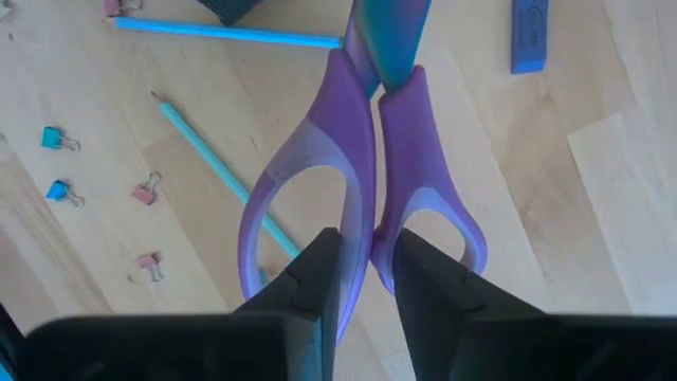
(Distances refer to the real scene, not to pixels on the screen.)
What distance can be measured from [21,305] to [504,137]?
41.9 cm

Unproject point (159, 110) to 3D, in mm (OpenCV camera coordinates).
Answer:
(-131, -57, 251)

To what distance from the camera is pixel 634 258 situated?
0.239 meters

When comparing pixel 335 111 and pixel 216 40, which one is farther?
pixel 216 40

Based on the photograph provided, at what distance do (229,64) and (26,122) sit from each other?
0.171 m

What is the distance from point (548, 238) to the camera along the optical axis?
242 mm

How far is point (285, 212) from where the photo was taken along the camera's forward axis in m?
0.257

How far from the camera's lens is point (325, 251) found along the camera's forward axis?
3.23 inches

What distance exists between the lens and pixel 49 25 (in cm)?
24.7

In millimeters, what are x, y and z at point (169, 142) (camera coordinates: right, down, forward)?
(-125, -34, 255)

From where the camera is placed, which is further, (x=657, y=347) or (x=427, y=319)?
(x=427, y=319)

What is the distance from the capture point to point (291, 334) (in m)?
0.035

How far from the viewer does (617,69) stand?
0.217m

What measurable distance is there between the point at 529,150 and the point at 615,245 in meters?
0.092

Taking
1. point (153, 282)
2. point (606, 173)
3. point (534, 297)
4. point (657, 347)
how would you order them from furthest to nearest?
point (153, 282) → point (534, 297) → point (606, 173) → point (657, 347)

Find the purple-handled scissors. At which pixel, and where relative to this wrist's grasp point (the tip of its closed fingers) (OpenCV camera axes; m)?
[366, 180], offset (-0.003, -0.020, -0.026)

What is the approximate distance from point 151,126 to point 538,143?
27.7 centimetres

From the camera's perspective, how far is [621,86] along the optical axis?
0.219 meters
